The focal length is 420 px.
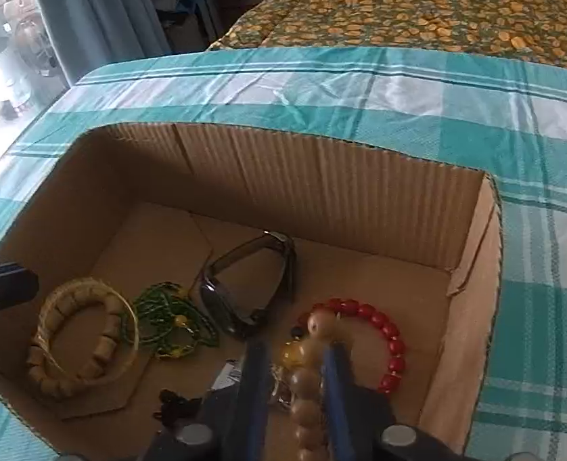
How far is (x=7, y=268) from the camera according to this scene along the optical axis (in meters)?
0.206

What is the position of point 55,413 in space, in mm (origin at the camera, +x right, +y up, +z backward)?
(-158, -124, -236)

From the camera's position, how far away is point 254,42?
3.957 ft

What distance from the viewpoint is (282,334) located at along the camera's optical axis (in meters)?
0.251

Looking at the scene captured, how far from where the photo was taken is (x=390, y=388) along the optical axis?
0.691 ft

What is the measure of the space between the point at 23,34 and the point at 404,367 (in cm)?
262.6

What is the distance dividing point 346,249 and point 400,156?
0.310 feet

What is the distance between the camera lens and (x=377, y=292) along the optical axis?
0.259 metres

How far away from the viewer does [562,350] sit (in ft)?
0.677

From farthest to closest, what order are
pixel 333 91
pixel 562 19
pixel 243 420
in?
1. pixel 562 19
2. pixel 333 91
3. pixel 243 420

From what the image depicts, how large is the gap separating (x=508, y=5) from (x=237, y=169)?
4.802 feet

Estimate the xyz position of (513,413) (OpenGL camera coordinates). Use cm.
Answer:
(12.9, -10.2, -19.1)

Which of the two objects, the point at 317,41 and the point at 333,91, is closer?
the point at 333,91

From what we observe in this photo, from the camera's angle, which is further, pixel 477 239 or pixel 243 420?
pixel 477 239

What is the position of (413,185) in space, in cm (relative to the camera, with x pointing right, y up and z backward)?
(7.0, 2.5, -21.6)

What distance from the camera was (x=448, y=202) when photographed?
0.214 m

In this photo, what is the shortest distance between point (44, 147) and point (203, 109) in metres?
0.240

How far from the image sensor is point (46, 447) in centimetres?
22.6

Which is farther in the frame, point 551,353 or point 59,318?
point 59,318

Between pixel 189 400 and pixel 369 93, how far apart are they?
13.36 inches

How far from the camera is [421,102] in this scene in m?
0.390

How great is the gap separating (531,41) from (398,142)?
3.431ft

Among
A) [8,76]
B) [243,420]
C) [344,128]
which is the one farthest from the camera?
[8,76]
